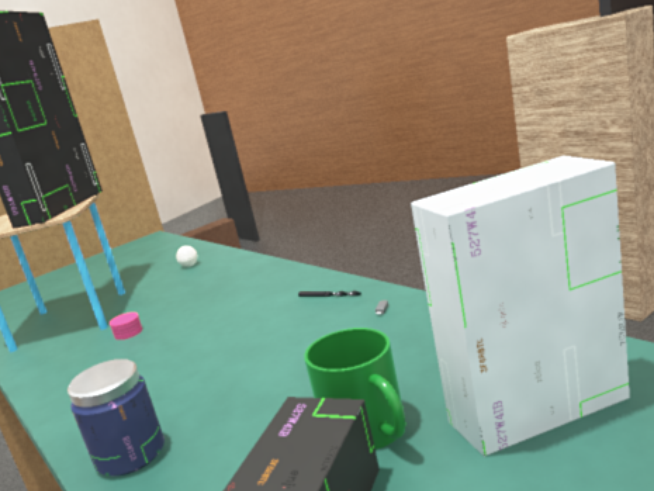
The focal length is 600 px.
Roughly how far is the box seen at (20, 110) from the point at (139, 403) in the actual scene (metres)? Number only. 0.557
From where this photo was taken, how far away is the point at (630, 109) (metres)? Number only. 1.794
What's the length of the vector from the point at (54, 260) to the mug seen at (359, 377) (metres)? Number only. 1.144
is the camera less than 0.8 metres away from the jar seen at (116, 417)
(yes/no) yes
